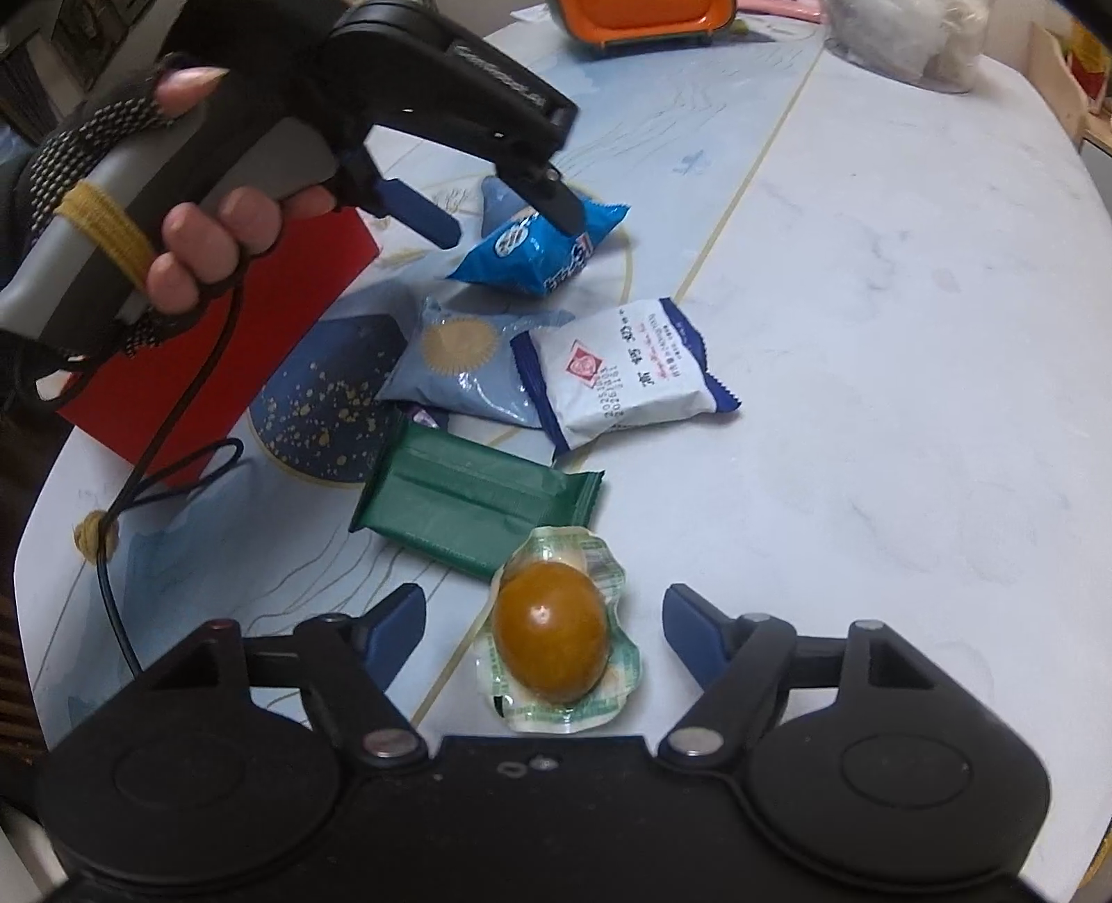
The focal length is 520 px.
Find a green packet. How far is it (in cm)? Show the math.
Location: (453, 499)
Edge pixels: (457, 569), (491, 448)
Apparent size = √((491 - 457)² + (569 - 448)²) = 126 px
Real size ≈ 4.7 cm
Depth = focal length · real size / apparent size = 520 · 4.7 / 126 = 19.4 cm
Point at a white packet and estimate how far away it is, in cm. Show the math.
Location: (631, 365)
Edge pixels: (531, 399), (705, 350)
Apparent size = √((705 - 531)² + (399 - 350)²) = 181 px
Real size ≈ 7.6 cm
Depth = focal length · real size / apparent size = 520 · 7.6 / 181 = 21.8 cm
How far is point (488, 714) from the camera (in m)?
0.170
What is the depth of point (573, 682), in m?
0.123
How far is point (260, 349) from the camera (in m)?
0.268
